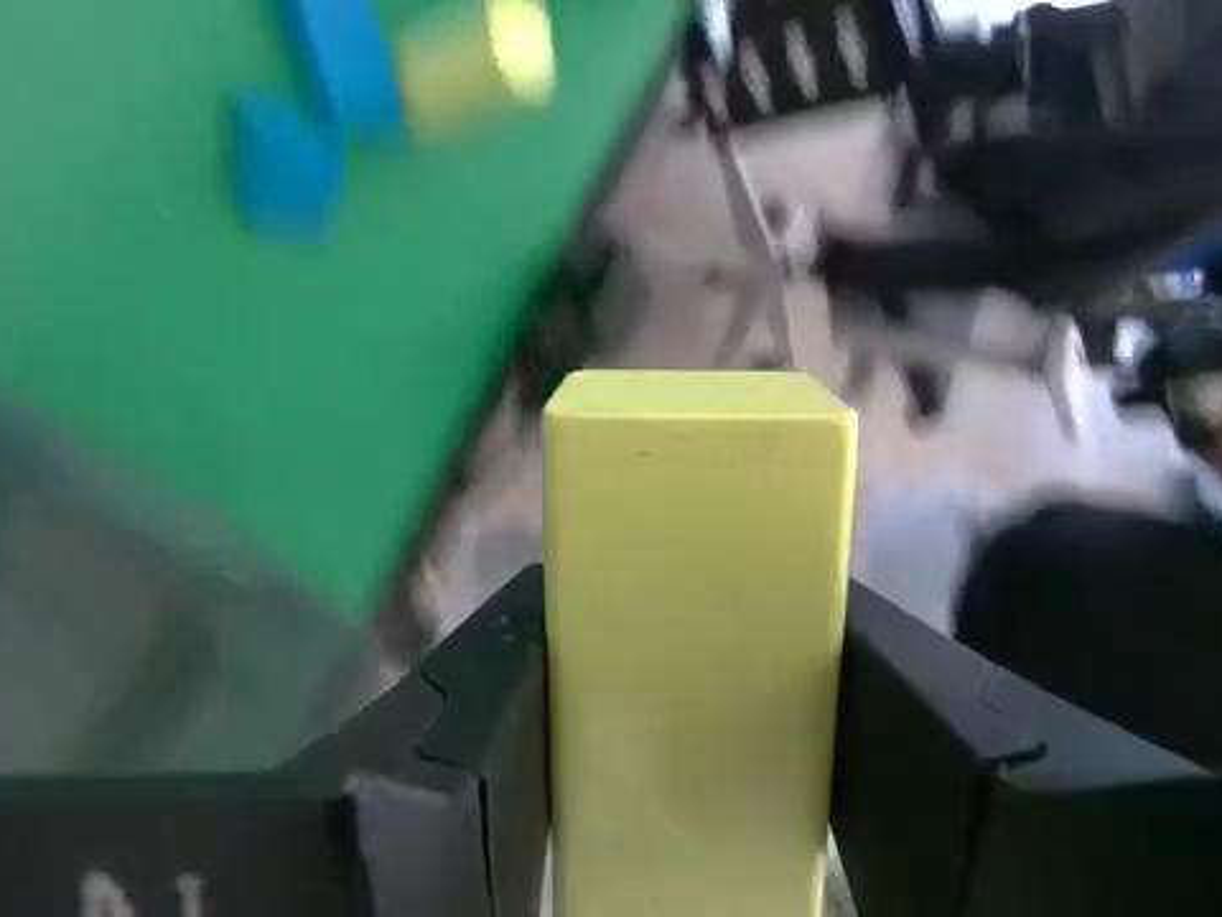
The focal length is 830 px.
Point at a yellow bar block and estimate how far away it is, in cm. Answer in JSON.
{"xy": [698, 459], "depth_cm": 7.7}
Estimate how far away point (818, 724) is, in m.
0.084
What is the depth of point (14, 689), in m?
0.237
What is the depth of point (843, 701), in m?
0.082
